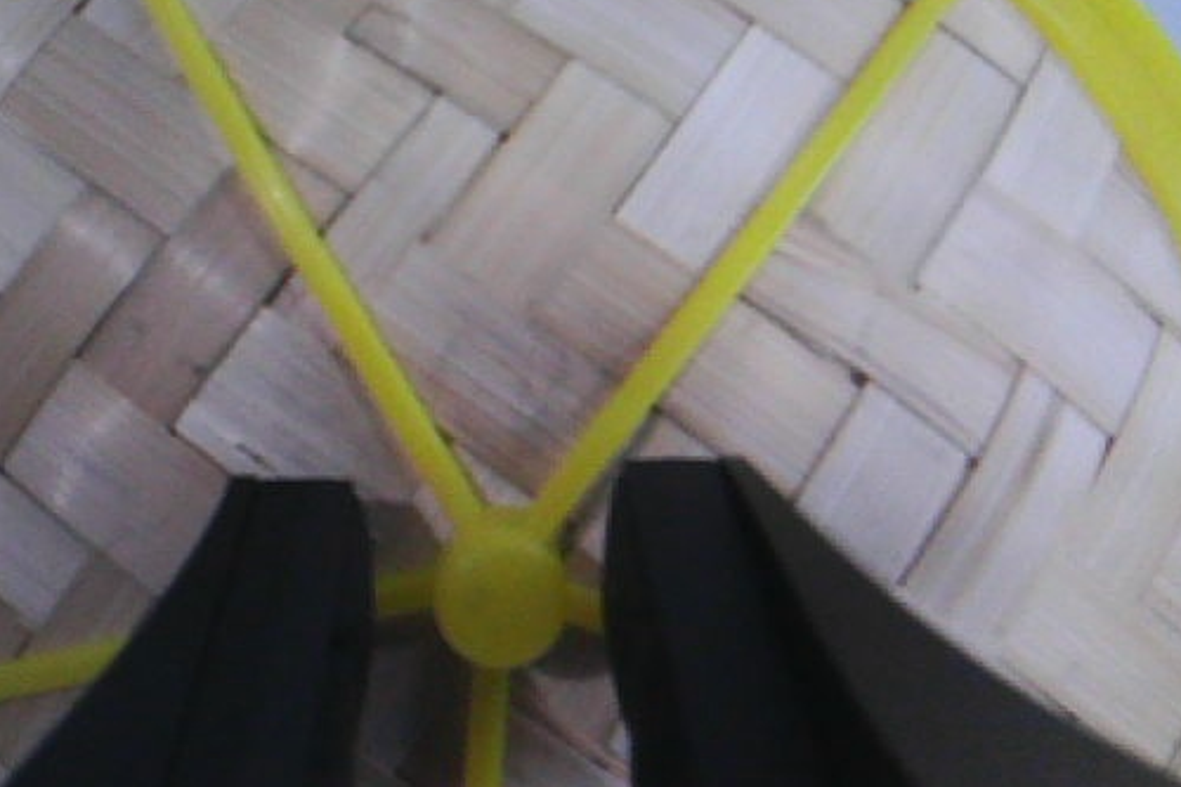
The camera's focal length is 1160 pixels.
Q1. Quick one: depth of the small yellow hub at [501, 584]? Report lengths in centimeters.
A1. 12.1 cm

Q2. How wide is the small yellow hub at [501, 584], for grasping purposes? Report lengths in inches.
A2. 0.5 in

